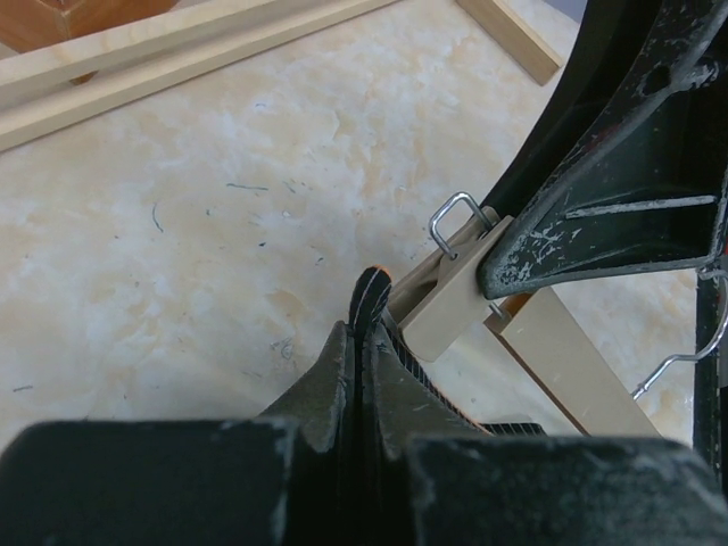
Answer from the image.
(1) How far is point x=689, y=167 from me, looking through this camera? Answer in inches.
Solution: Estimated at 6.3 inches.
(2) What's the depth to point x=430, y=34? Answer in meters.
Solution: I'd estimate 0.414 meters.
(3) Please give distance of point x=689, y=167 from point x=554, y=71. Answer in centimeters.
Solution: I get 30.2 centimeters.
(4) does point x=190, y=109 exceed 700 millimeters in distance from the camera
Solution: no
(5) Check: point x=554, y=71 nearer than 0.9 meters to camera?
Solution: yes
